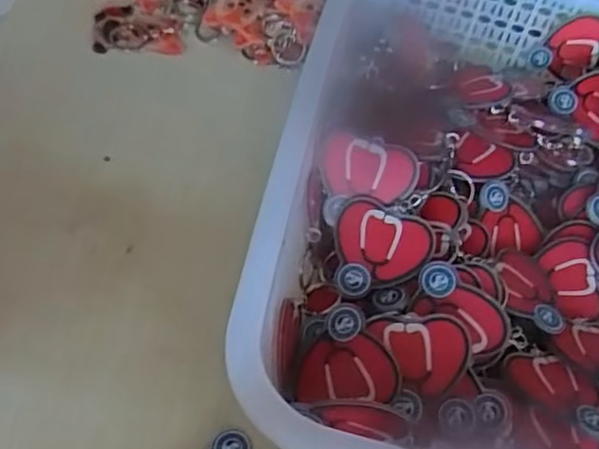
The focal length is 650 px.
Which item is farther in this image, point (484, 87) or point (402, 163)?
point (484, 87)

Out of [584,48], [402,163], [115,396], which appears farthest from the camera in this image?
[584,48]

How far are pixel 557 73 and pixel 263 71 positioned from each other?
0.215 m

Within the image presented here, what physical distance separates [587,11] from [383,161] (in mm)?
220

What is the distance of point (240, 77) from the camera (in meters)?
0.455

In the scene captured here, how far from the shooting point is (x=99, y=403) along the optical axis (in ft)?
1.027

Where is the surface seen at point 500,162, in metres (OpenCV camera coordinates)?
(0.125, -0.039, 0.402)

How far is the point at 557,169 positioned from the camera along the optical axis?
413 millimetres

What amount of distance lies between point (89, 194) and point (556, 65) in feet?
1.106

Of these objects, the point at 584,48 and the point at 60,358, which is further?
the point at 584,48

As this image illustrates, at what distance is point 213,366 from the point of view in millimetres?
326

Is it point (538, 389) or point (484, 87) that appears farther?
point (484, 87)

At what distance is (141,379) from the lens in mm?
322

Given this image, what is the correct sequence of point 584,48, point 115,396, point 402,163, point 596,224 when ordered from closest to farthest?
point 115,396
point 402,163
point 596,224
point 584,48

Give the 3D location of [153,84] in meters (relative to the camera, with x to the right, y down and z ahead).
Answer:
(-0.097, -0.094, 0.441)

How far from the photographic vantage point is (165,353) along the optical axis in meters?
0.329

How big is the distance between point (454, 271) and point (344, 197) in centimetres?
7.1

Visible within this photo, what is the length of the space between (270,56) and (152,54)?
81mm

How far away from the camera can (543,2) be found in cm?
45.3

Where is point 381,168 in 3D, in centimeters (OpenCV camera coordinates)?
(4.4, -3.0, 34.8)

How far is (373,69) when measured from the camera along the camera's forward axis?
42.2cm

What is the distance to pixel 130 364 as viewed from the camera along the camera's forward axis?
1.064 ft

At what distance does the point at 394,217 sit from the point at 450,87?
13.1cm
